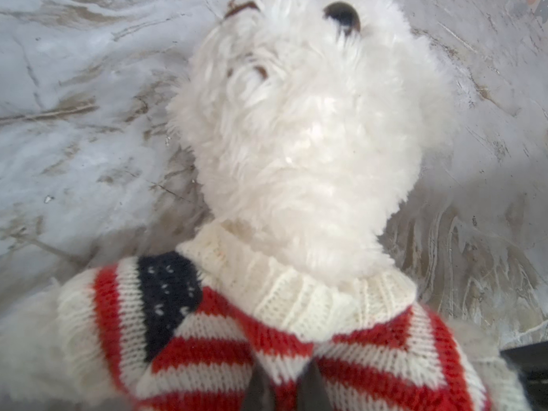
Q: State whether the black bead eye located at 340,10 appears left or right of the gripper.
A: Right
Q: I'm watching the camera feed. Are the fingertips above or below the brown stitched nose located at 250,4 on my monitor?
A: Below
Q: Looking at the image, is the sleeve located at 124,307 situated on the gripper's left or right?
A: Left
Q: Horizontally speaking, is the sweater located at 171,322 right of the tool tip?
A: Nope
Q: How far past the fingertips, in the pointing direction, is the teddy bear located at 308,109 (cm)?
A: 2.9 cm
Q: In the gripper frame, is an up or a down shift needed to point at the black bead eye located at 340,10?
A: Up
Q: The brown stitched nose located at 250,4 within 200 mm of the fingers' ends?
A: Yep
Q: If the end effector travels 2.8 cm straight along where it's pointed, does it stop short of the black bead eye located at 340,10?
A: Yep
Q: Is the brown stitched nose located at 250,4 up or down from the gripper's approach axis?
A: Up
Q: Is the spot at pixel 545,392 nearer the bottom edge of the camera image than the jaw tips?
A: Yep
